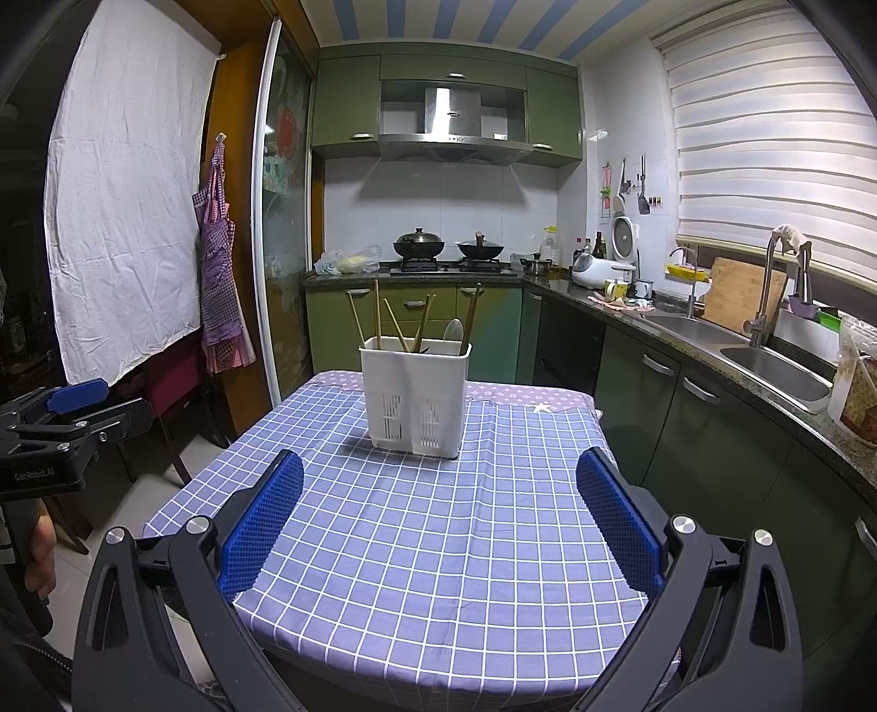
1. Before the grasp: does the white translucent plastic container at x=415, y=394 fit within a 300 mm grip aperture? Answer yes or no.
Yes
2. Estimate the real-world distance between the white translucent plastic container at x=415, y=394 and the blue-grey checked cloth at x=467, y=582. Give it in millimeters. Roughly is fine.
248 mm
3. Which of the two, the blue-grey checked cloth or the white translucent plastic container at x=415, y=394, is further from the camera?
The white translucent plastic container
